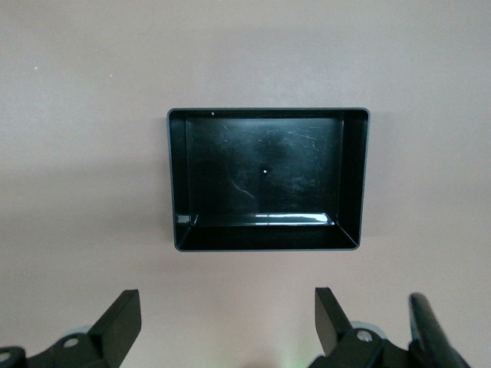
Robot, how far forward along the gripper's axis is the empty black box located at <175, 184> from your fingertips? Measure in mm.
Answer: 354 mm.
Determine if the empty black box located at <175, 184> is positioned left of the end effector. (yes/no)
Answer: Yes.
